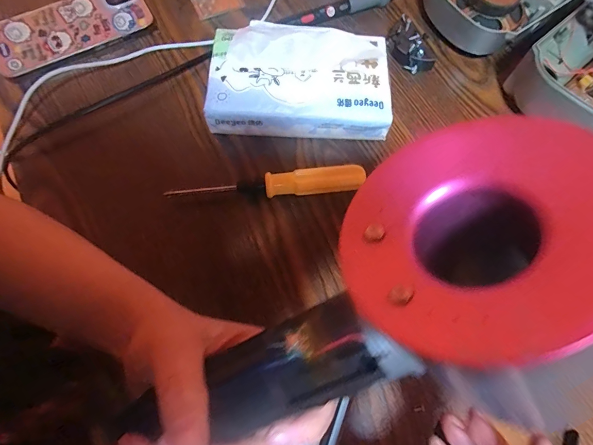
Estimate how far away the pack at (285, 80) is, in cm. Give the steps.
Edge pixels: (207, 75), (390, 85)
Real span ≈ 15.7 cm
Span in the image = √((390 − 207)² + (85 − 75)²) = 183 px
Focal length ≈ 350 px
Distance = focal length × real span / span in the image = 350 × 15.7 / 183 = 30.0 cm
